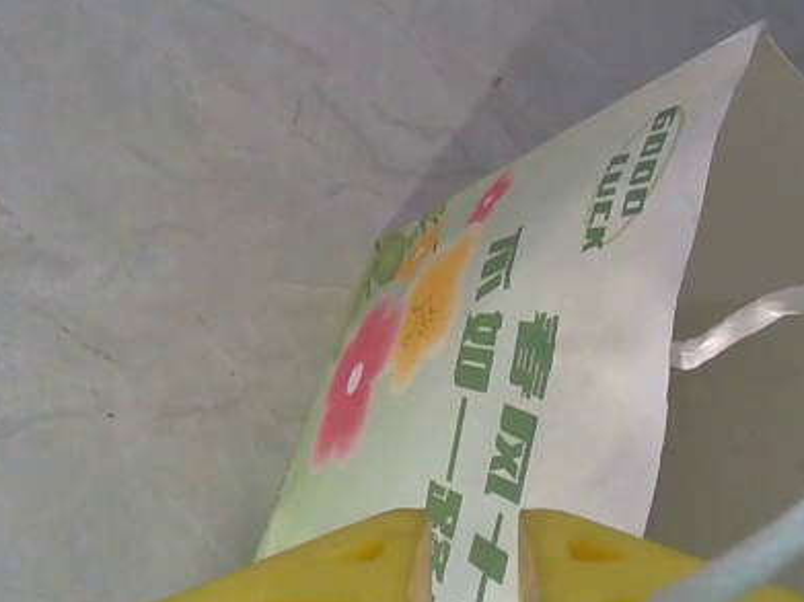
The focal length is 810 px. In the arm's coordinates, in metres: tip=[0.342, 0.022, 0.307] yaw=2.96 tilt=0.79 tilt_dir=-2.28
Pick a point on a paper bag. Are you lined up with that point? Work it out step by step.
Paper bag: pixel (496, 387)
Going straight down, the gripper lands at: (167, 457)
Offset right in the image ≈ 0.050 m
Offset up in the image ≈ 0.022 m
Image right, in the arm's axes = (cos(yaw), sin(yaw)) = (cos(2.96), sin(2.96)) = (-0.984, 0.181)
Image up, in the arm's axes = (-sin(yaw), cos(yaw)) = (-0.181, -0.984)
Move = offset right × image right + offset up × image up = 0.050 × (-0.984, 0.181) + 0.022 × (-0.181, -0.984) = (-0.053, -0.013) m
New position = tip + move = (0.342, 0.022) + (-0.053, -0.013) = (0.289, 0.009) m
Distance to move = √((-0.053)² + (-0.013)²) = 0.055 m
Lined up (within 0.02 m)? 0.055 ≥ 0.02, so no
